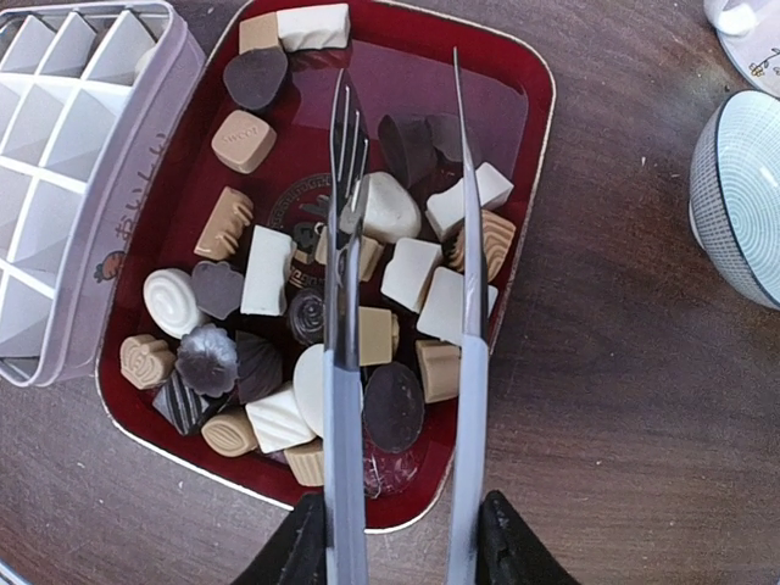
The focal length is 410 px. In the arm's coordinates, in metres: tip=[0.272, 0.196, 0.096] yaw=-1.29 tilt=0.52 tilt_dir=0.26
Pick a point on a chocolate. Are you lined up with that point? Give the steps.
Chocolate: at (394, 402)
Where the gripper would land: (400, 443)
Gap right in the picture ≈ -0.003 m
Gap up in the picture ≈ 0.016 m
Picture right, in the arm's axes = (cos(yaw), sin(yaw)) = (cos(-1.29), sin(-1.29)) = (0.277, -0.961)
Picture up, in the arm's axes = (-sin(yaw), cos(yaw)) = (0.961, 0.277)
Move = gap right * picture right + gap up * picture up = -0.003 * (0.277, -0.961) + 0.016 * (0.961, 0.277) = (0.015, 0.007) m
Goal = tip + move = (0.272, 0.196) + (0.015, 0.007) = (0.287, 0.203) m
Distance to move = sqrt(0.015^2 + 0.007^2) = 0.017 m
Lined up (within 0.02 m)? 0.017 < 0.02, so yes
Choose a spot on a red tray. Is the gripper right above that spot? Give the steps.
Red tray: at (399, 55)
Where the gripper would land: (400, 443)
Gap right in the picture ≈ 0.003 m
Gap up in the picture ≈ 0.184 m
Picture right, in the arm's axes = (cos(yaw), sin(yaw)) = (cos(-1.29), sin(-1.29)) = (0.277, -0.961)
Picture up, in the arm's axes = (-sin(yaw), cos(yaw)) = (0.961, 0.277)
Move = gap right * picture right + gap up * picture up = 0.003 * (0.277, -0.961) + 0.184 * (0.961, 0.277) = (0.178, 0.048) m
Goal = tip + move = (0.272, 0.196) + (0.178, 0.048) = (0.450, 0.244) m
Distance to move = sqrt(0.178^2 + 0.048^2) = 0.184 m
Lined up (within 0.02 m)? 0.184 >= 0.02, so no
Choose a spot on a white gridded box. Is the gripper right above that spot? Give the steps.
White gridded box: at (88, 122)
Where the gripper would land: (400, 443)
Gap right in the picture ≈ -0.147 m
Gap up in the picture ≈ 0.142 m
Picture right, in the arm's axes = (cos(yaw), sin(yaw)) = (cos(-1.29), sin(-1.29)) = (0.277, -0.961)
Picture up, in the arm's axes = (-sin(yaw), cos(yaw)) = (0.961, 0.277)
Move = gap right * picture right + gap up * picture up = -0.147 * (0.277, -0.961) + 0.142 * (0.961, 0.277) = (0.096, 0.181) m
Goal = tip + move = (0.272, 0.196) + (0.096, 0.181) = (0.368, 0.377) m
Distance to move = sqrt(0.096^2 + 0.181^2) = 0.205 m
Lined up (within 0.02 m)? 0.205 >= 0.02, so no
